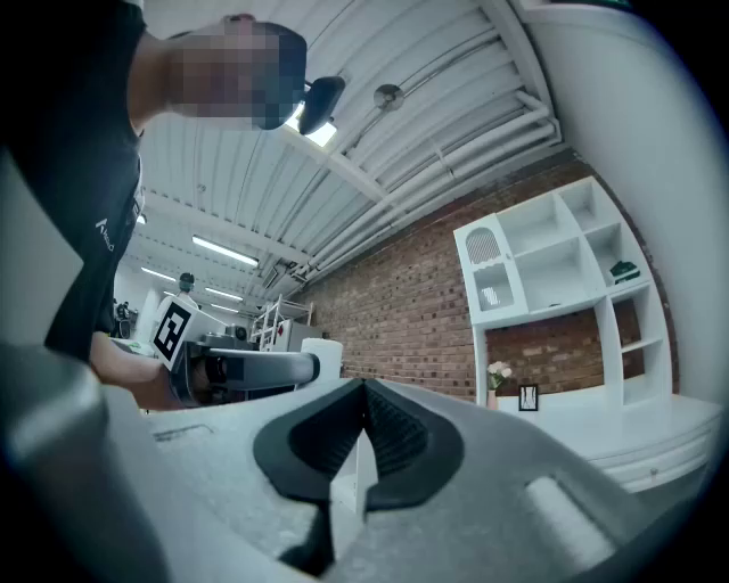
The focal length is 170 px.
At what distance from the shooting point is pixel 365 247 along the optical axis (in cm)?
257.6

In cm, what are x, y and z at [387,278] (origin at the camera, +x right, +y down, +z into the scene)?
(28.0, -11.4, 205.5)

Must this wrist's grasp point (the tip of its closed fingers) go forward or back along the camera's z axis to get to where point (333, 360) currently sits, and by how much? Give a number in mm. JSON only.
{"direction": "forward", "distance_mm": 47}

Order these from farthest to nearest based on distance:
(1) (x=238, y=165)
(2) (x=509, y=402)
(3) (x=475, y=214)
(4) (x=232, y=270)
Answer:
(4) (x=232, y=270)
(1) (x=238, y=165)
(3) (x=475, y=214)
(2) (x=509, y=402)

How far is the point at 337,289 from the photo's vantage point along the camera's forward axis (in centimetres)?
285.5

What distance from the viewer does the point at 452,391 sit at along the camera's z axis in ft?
3.628

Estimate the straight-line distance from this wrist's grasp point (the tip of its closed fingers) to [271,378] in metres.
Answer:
0.072

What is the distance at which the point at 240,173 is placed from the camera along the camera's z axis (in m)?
1.782

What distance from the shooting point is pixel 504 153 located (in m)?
1.001

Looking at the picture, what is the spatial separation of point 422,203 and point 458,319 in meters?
1.299

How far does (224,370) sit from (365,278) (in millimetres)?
2292

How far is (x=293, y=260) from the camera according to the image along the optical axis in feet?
10.961

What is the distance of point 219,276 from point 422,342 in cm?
609.0

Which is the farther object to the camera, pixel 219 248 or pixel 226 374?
pixel 219 248

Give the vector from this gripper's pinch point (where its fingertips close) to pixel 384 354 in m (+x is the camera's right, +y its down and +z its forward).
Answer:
(0.214, 0.644, 1.617)

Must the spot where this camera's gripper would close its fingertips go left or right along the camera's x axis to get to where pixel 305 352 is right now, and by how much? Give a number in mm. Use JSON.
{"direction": "left", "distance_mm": 48}

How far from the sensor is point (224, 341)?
0.154 metres

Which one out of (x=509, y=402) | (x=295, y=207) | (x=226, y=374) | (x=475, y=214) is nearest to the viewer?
(x=226, y=374)

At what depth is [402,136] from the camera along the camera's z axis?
4.633 feet

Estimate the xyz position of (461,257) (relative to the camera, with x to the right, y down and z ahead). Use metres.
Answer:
(0.644, -0.199, 1.048)

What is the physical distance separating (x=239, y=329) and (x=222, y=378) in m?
0.090

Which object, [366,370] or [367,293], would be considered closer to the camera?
[366,370]

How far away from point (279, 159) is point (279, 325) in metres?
2.331

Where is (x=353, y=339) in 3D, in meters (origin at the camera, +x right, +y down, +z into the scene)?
(-0.140, 0.672, 2.169)

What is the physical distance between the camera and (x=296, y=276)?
347.3cm

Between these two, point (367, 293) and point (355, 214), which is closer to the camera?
point (367, 293)

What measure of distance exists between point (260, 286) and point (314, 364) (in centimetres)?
576.5
